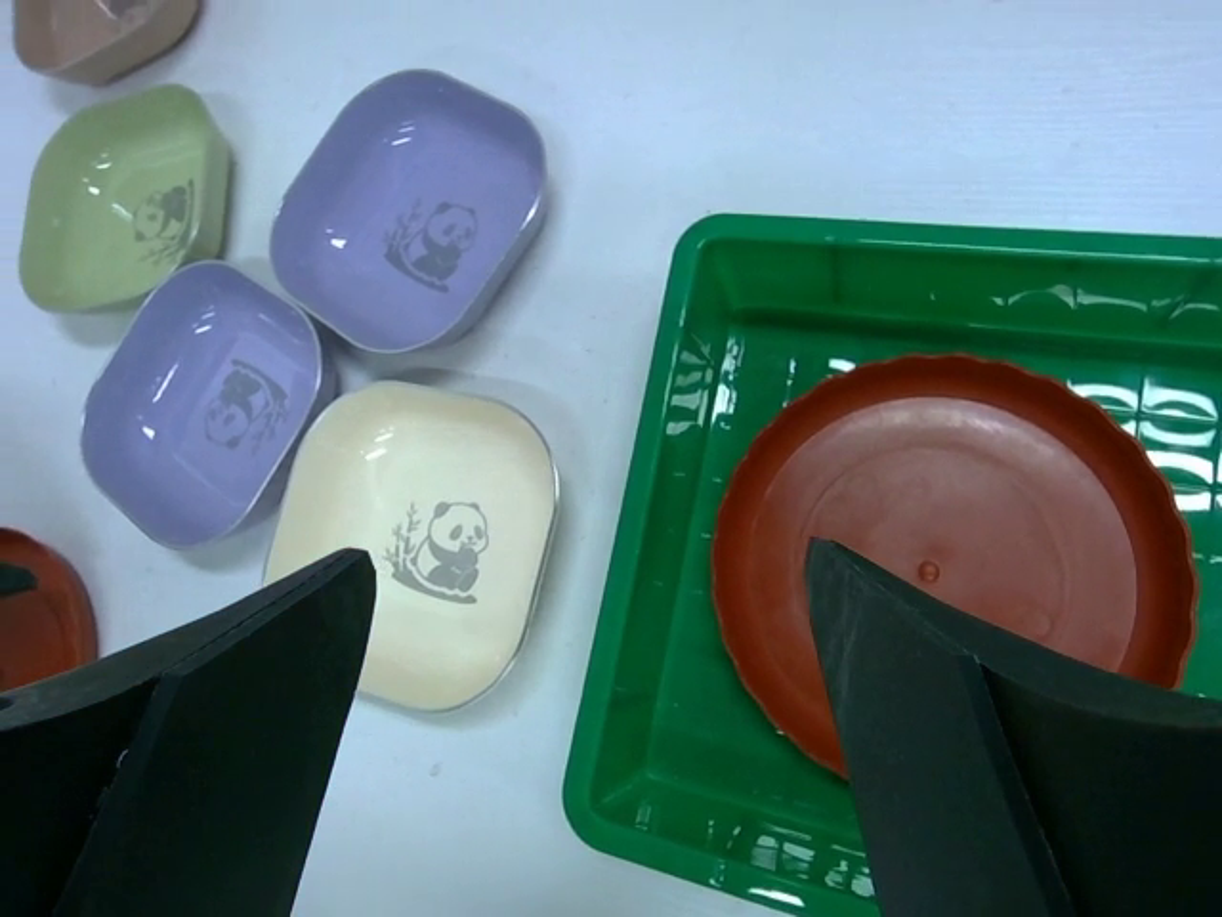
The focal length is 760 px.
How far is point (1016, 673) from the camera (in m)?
0.080
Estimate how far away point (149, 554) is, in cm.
43.2
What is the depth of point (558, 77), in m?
0.414
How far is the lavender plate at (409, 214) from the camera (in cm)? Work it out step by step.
Real span: about 14.5 cm
Edges: (334, 328), (489, 96)
Span in pixels = sqrt((489 - 334)^2 + (328 - 96)^2) = 279 px
Distance = focal length * real span / span in pixels = 760 * 14.5 / 279 = 39.5 cm
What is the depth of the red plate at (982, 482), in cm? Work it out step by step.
Real span: about 17.3 cm
Edges: (717, 606), (1167, 486)
Span in pixels = sqrt((1167 - 717)^2 + (606 - 486)^2) = 466 px
Distance = focal length * real span / span in pixels = 760 * 17.3 / 466 = 28.2 cm
